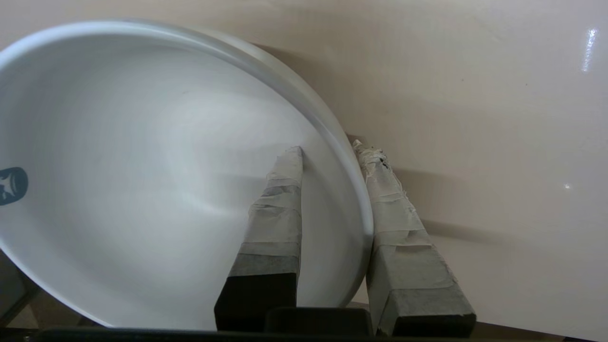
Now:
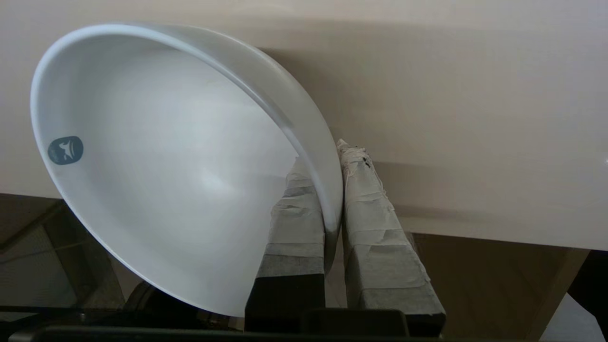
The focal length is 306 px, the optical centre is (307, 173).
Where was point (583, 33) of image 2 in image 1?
out of view
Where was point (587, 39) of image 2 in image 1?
out of view
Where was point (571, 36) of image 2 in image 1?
out of view
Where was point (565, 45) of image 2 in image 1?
out of view
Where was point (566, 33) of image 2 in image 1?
out of view
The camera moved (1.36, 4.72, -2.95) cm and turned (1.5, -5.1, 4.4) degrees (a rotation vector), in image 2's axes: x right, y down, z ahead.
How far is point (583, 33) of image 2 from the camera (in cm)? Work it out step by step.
Match in image 1: out of view, so can't triangulate
Depth by eye ~ 13.4 cm
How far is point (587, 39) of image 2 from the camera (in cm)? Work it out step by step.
Match in image 1: out of view, so can't triangulate
Depth by eye ~ 13.5 cm
